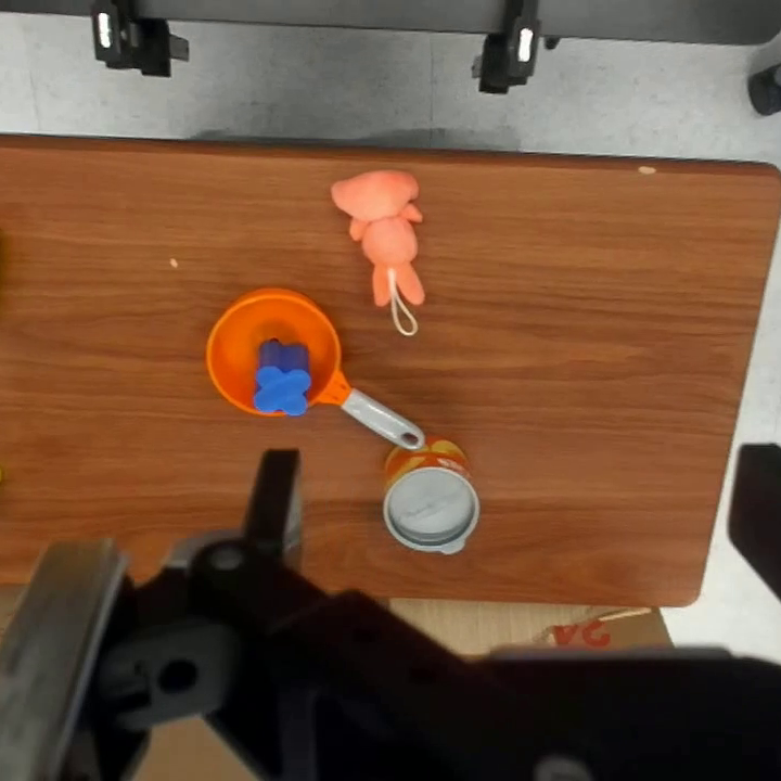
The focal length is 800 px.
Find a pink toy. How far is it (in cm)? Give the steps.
Location: (374, 196)
Edge pixels: (367, 172), (421, 302)
Span in the image = sqrt((421 - 367)^2 + (302 - 172)^2) = 141 px
Physical span ≈ 8.8 cm
Depth = focal length * physical span / span in the image = 800 * 8.8 / 141 = 49.9 cm
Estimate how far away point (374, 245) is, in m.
0.500
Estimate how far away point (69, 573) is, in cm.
10.7
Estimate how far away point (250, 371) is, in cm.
55.2
